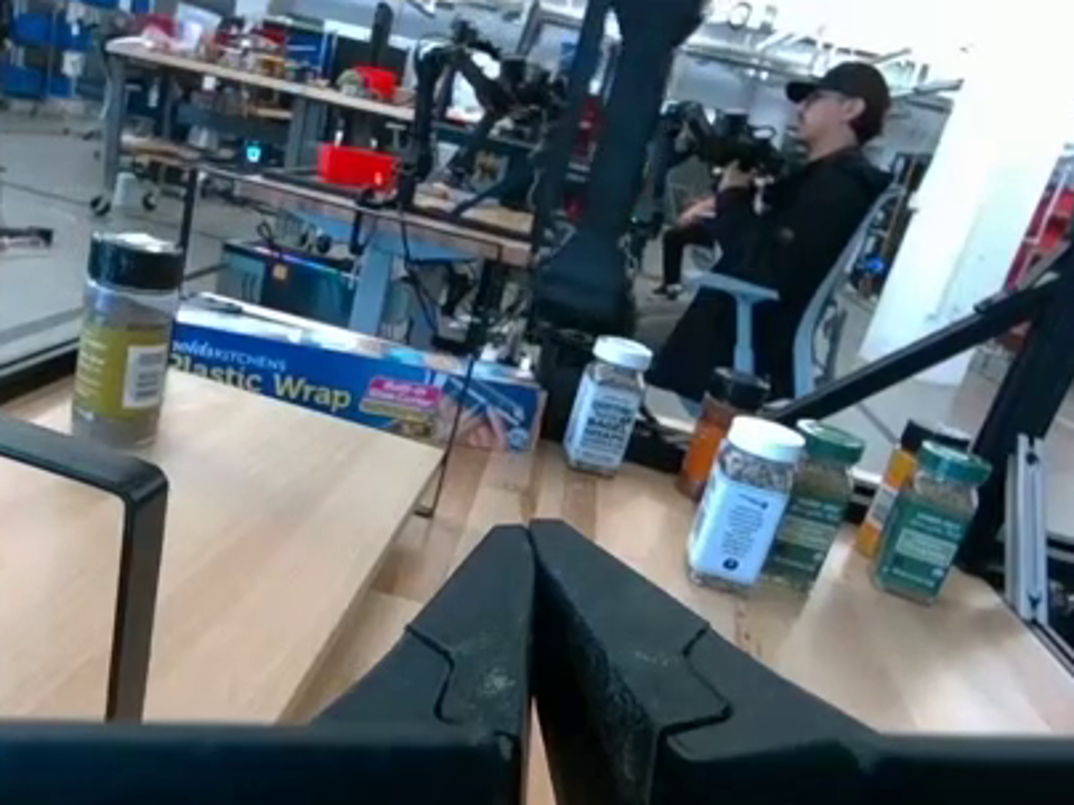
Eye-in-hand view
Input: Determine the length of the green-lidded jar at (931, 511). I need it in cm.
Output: Around 11.1 cm long.
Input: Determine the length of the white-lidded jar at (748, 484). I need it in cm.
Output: Around 11.1 cm long.
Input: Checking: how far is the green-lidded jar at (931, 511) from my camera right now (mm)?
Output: 602 mm.
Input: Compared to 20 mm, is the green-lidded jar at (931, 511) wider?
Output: Yes
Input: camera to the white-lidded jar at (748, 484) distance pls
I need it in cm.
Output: Around 53.2 cm.
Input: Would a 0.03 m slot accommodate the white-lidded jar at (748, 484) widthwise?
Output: No
